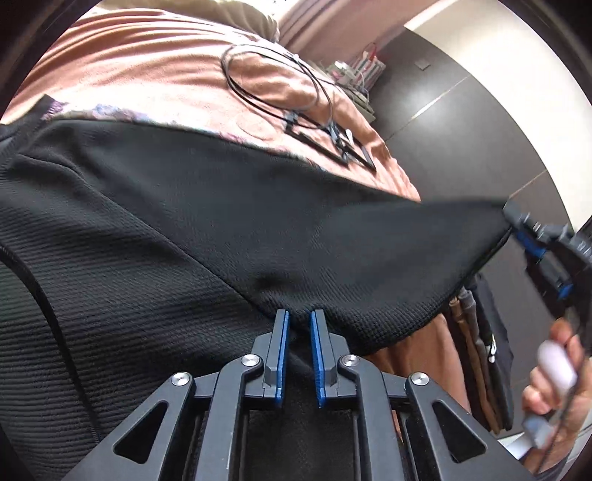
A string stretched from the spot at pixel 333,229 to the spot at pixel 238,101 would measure 7.7 in.
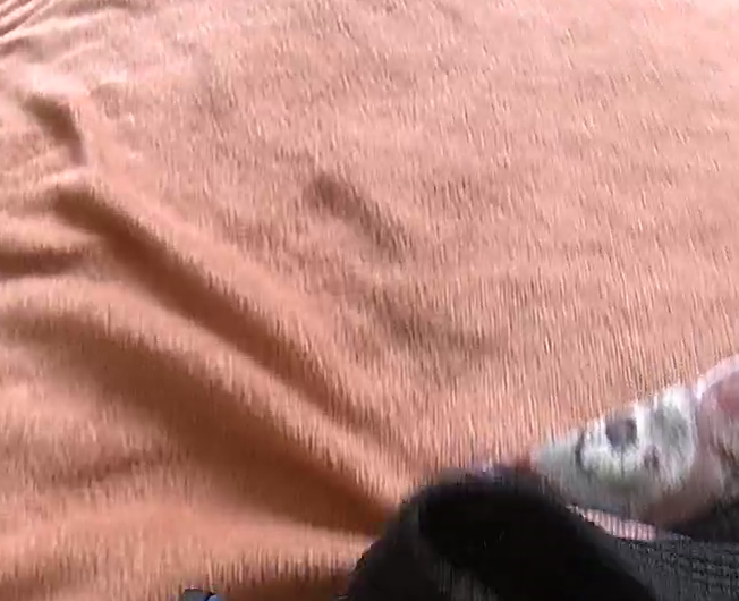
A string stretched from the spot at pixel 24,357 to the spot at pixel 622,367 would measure 5.5 in.
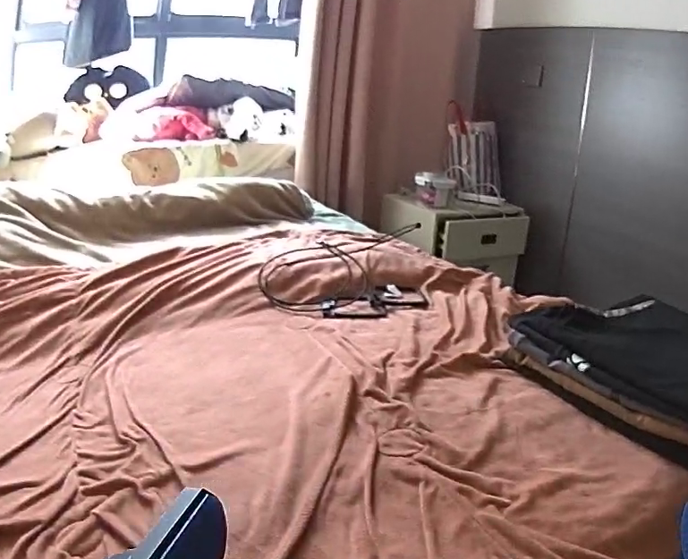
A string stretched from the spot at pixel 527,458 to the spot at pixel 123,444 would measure 18.1 in.
